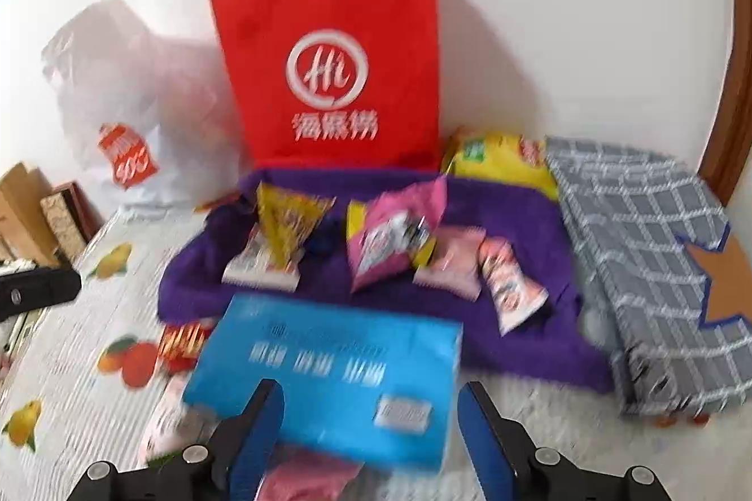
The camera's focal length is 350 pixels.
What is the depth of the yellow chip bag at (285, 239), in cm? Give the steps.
True size ≈ 6.6 cm
Opposite edges: (280, 267), (296, 192)
Size in pixels = √((296 − 280)² + (267 − 192)²) = 77 px
Distance from the camera = focal length × true size / size in pixels = 350 × 6.6 / 77 = 30.0 cm
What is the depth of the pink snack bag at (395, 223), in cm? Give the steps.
True size ≈ 6.6 cm
Opposite edges: (386, 192), (409, 268)
Size in pixels = √((409 − 386)² + (268 − 192)²) = 79 px
Distance from the camera = focal length × true size / size in pixels = 350 × 6.6 / 79 = 29.2 cm
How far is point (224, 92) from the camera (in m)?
0.384
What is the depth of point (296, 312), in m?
0.210
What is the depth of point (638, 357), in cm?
18.7
